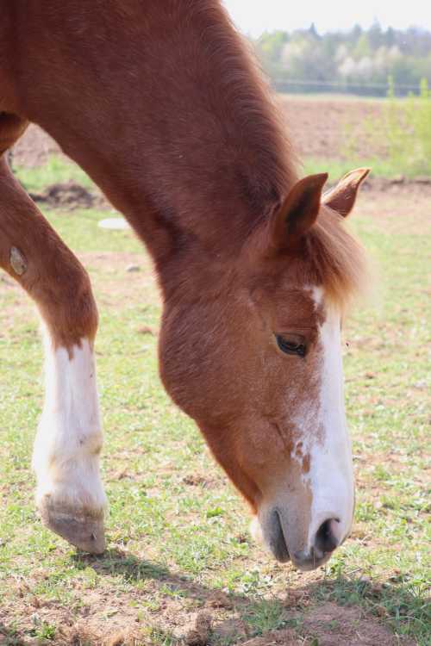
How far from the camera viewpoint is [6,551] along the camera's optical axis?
2.95 m

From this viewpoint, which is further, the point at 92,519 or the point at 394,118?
the point at 394,118

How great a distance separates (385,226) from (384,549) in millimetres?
9612

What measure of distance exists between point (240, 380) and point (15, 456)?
1724mm

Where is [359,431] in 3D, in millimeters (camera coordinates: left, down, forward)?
(-804, 602, 4289)

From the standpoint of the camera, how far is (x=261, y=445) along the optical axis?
2.48 meters

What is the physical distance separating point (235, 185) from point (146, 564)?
1.45m

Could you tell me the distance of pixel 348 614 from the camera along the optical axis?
2615 mm

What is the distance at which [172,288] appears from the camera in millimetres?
2641

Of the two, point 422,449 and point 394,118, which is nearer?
point 422,449

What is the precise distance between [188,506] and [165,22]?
6.47ft

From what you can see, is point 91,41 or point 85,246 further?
point 85,246

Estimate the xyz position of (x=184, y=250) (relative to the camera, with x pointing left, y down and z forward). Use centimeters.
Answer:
(11, -25, 262)

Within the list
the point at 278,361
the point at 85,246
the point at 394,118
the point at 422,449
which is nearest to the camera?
the point at 278,361

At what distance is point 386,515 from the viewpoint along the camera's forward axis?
336cm

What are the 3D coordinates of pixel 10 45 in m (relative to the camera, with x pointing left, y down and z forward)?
(0.73, -1.00, 2.77)

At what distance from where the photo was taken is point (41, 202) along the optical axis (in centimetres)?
1220

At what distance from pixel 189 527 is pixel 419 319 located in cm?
423

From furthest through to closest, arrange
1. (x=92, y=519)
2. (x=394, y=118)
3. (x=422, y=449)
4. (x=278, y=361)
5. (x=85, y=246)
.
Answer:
(x=394, y=118), (x=85, y=246), (x=422, y=449), (x=92, y=519), (x=278, y=361)

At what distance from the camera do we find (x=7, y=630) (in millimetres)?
2484

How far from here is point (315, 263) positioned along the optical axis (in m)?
2.43

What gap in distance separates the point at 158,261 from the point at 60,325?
0.61 meters

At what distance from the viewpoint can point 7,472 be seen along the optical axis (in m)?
3.62
